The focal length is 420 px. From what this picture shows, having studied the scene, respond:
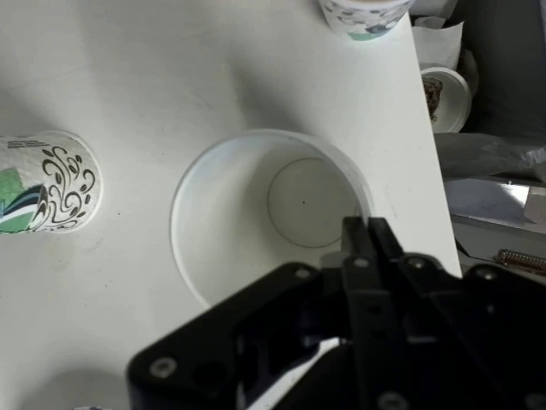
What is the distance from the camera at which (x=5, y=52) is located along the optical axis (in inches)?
14.40

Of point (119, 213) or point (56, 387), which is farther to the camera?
point (56, 387)

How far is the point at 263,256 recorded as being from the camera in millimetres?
243

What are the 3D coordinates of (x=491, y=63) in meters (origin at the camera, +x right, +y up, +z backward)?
(0.381, 0.246, -0.715)

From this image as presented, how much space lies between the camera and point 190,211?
20.8 centimetres

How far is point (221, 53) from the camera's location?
33.6cm

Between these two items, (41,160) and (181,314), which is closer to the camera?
(41,160)

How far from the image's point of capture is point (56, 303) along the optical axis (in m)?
0.381

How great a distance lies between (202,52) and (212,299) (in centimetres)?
21.9

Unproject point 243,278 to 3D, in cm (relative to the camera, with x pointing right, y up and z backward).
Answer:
(-1.6, -4.0, -22.6)

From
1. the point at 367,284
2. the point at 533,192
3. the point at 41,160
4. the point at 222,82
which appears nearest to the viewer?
the point at 367,284

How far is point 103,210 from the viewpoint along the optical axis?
0.365 metres

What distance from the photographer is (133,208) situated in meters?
0.361

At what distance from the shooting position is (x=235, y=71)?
33.6 cm

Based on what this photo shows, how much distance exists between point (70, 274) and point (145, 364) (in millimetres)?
329

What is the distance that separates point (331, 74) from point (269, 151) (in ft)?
0.424

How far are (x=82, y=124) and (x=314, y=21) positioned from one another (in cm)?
21.0

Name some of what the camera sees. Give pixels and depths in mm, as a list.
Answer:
- upside-down cup [34, 185]: 296 mm
